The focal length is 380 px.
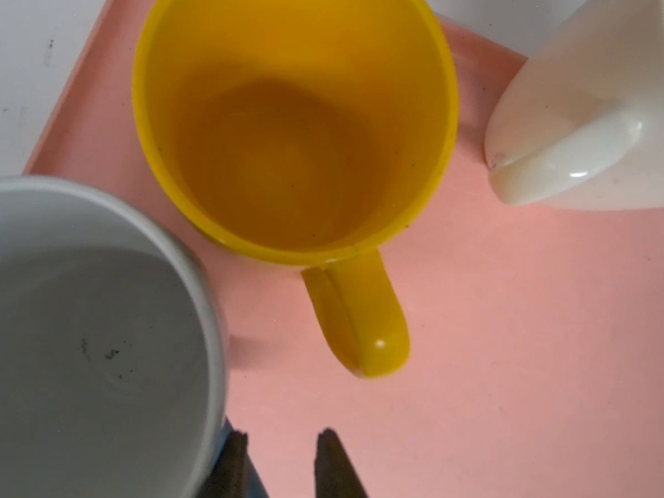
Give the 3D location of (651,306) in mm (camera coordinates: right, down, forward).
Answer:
(163, 27, 225)

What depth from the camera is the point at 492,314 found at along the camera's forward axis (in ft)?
0.673

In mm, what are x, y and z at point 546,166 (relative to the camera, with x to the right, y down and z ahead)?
(62, -23, 121)

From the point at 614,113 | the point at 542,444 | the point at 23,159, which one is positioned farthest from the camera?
the point at 542,444

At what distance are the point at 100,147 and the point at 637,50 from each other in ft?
0.667

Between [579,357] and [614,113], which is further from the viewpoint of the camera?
[579,357]

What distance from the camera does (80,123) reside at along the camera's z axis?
167 mm

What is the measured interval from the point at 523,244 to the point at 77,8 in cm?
25.6

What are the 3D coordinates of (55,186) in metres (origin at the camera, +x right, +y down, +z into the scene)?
(-0.058, -0.012, 0.072)

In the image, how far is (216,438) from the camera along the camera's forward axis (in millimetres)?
76

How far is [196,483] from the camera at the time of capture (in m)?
0.073

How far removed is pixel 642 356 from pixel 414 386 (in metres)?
0.122

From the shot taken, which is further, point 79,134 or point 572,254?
point 572,254

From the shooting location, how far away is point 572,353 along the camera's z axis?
21.3 centimetres

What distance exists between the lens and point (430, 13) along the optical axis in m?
0.099

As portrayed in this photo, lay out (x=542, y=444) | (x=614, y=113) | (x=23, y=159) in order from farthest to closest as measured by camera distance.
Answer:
(x=542, y=444)
(x=23, y=159)
(x=614, y=113)

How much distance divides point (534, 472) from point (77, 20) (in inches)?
12.22

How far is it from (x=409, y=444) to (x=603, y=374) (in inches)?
4.17

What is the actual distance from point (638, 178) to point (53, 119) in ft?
0.761

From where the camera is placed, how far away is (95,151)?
168 millimetres

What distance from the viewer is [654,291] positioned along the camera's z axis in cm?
22.6

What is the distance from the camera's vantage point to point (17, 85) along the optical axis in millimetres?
165

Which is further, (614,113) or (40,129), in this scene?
(40,129)
